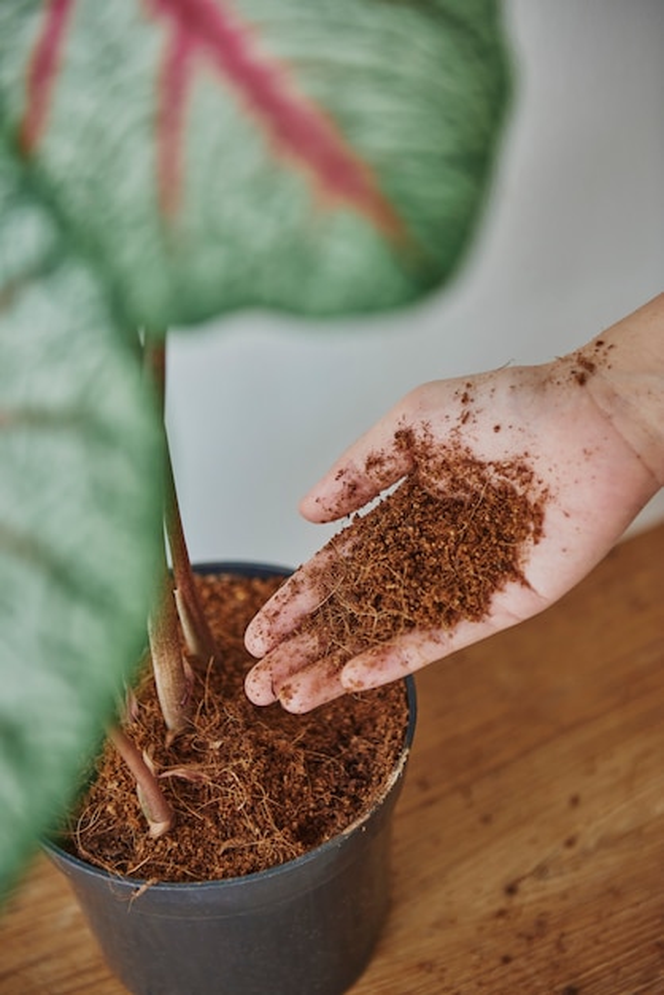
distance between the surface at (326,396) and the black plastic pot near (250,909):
13.6 inches
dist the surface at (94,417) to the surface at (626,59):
21.0 inches
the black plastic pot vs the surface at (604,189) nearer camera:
the black plastic pot
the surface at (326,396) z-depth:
35.6 inches
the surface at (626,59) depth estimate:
33.8 inches
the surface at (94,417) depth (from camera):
16.6 inches
